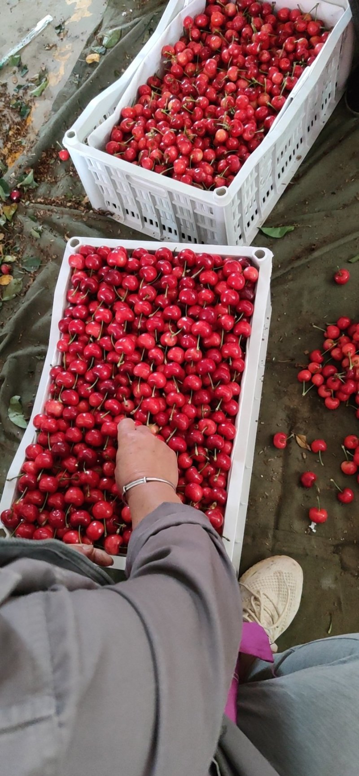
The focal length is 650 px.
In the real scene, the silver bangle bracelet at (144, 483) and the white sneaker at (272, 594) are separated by 44.0 centimeters, point to point.
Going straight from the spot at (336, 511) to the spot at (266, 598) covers 21.6 centimeters.
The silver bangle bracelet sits 86.2 centimeters from the camera.
